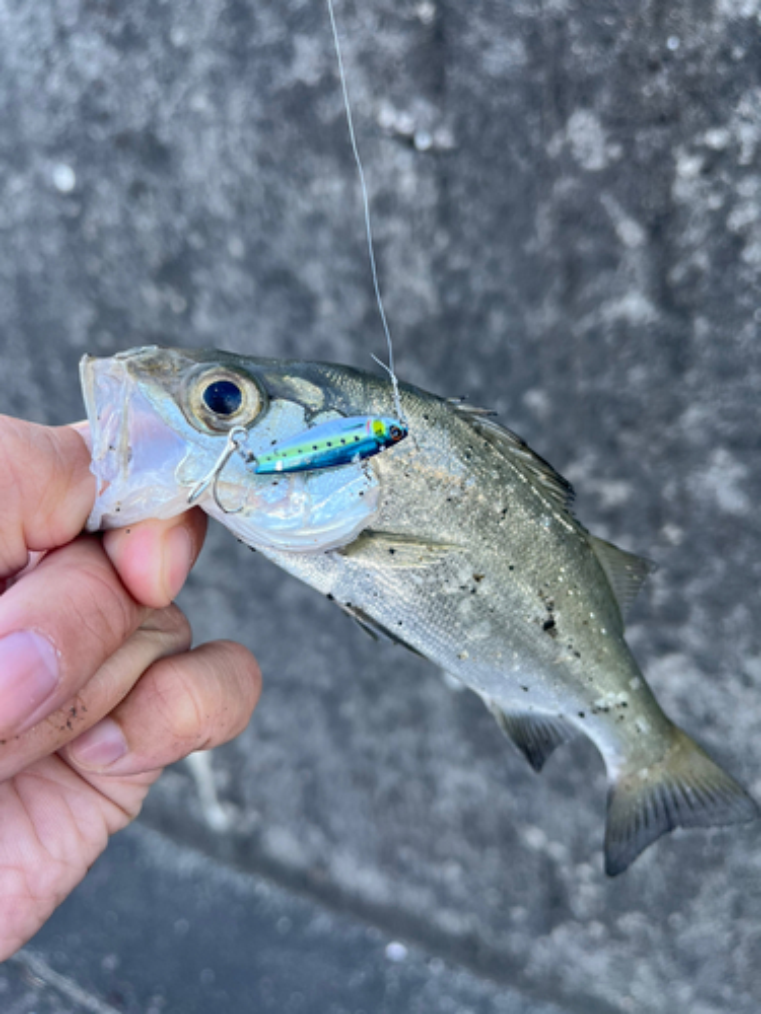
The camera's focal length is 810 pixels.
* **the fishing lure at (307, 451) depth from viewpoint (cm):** 14.9
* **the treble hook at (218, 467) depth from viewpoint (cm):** 14.7
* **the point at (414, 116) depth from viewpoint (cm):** 22.2
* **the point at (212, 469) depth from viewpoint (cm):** 14.7
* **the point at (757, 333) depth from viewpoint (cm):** 21.0
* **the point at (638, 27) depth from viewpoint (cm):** 19.9
